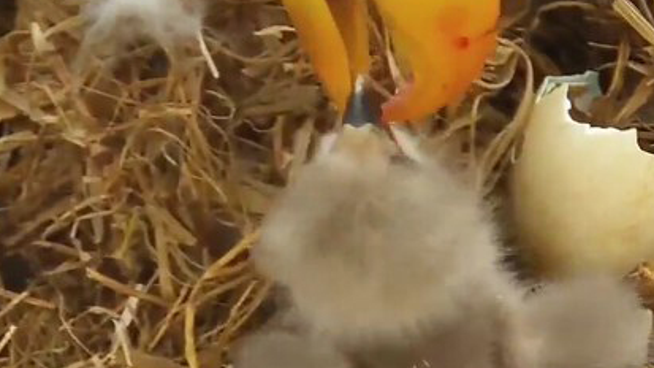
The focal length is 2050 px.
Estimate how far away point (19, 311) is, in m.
0.59
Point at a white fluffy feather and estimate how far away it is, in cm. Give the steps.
Pixel: (143, 5)
Edges: (87, 0), (203, 11)
Size in the image = sqrt((203 - 87)^2 + (11 - 0)^2) = 117 px
Real size: about 3.5 cm
Distance from the camera = focal length * real size / size in the image = 2050 * 3.5 / 117 = 61.3 cm
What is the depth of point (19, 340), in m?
0.59
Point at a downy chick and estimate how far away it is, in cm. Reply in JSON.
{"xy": [431, 346], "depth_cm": 54.3}
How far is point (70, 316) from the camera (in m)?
0.60
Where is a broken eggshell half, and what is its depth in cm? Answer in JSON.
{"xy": [610, 195], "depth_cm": 53.5}
